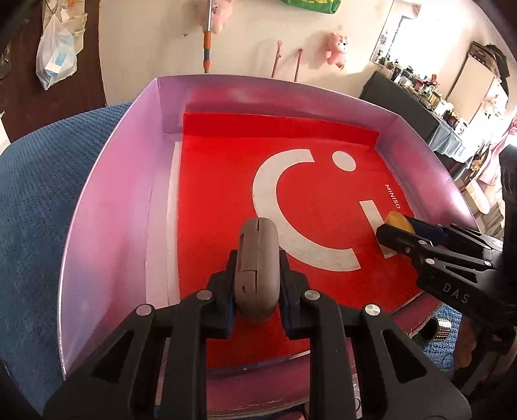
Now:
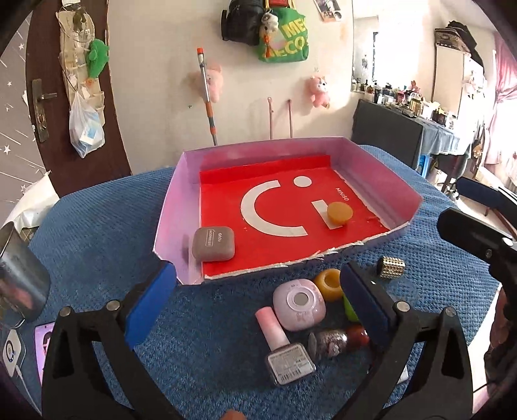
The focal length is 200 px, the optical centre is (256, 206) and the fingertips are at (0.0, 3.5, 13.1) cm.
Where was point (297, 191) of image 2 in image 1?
[338, 176]
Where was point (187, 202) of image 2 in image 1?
[152, 167]
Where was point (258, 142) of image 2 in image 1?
[282, 83]
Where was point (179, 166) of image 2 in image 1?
[143, 99]
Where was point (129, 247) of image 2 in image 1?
[52, 250]
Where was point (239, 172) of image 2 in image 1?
[251, 124]
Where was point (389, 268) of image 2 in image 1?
[441, 330]
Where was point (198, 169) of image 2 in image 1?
[181, 109]
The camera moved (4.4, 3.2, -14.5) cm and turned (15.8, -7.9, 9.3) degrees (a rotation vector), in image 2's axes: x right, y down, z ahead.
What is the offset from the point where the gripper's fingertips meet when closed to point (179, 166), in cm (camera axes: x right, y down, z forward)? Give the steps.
In image 1: (143, 99)
Lens distortion: too large to triangulate
Estimated depth ~ 28.7 cm
Right of the camera ~ -11.9 cm
Down from the camera ~ -6.1 cm
Offset = (right, down, depth) - fingertips = (-11.9, -6.1, 28.7) - (0.0, 3.5, 13.1) = (-11.9, -9.6, 15.6) cm
Would closing now pinch that exact spot? no
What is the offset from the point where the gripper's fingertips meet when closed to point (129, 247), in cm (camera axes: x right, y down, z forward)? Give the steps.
In image 1: (52, 250)
Lens distortion: too large to triangulate
Estimated depth ~ 24.0 cm
Right of the camera ~ -18.2 cm
Down from the camera ~ 5.8 cm
Offset = (right, down, depth) - fingertips = (-18.2, 5.8, 24.0) - (0.0, 3.5, 13.1) = (-18.2, 2.3, 10.9) cm
Would closing now pinch that exact spot? no
